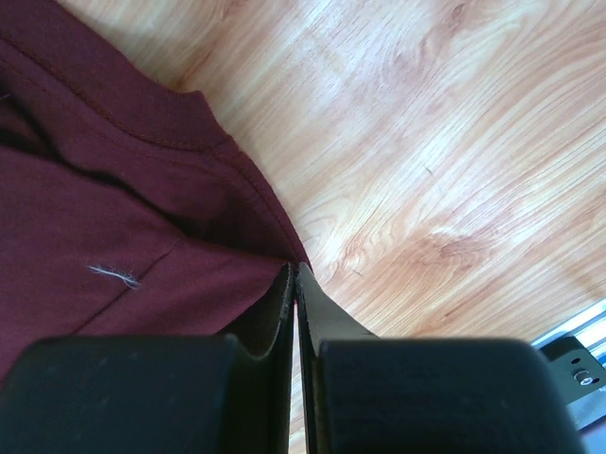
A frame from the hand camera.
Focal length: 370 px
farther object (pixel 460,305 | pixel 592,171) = pixel 460,305
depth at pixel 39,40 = 10.7cm
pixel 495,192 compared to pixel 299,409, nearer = pixel 495,192
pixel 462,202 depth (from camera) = 16.4cm
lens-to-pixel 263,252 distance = 15.8cm
